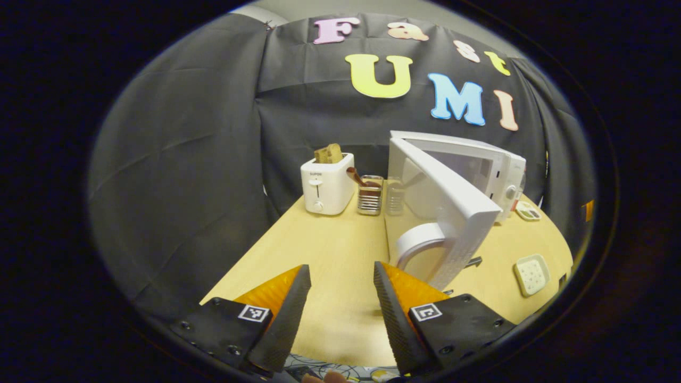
Is it the toaster seen at [327, 183] or the spot at pixel [414, 204] that's farther from the camera?

toaster seen at [327, 183]

How far off is the toaster seen at [327, 183] from the spot at pixel [264, 101]? Give it in centimetres. Number only.

69.5

What's the depth to the spot at pixel [285, 153]? Give it in centimetres. Number only.

85.1

between the spot at pixel [324, 167] and the spot at pixel [463, 149] which is further from camera

spot at pixel [324, 167]

What depth would a depth sensor at the camera report for the spot at pixel [264, 101]? Give it in centimetres. Number only.

72.0

Tell me the distance from the camera to the spot at pixel [366, 179]. Give it in centimetres. Number only.

55.0

How far does the spot at pixel [198, 224] lie from the point of view of this shot? Give it in centimetres. Number only.

51.1

For the log: distance between the spot at pixel [198, 224] and the spot at pixel [463, 149]? Give it in centimetres. Number only.

96.0

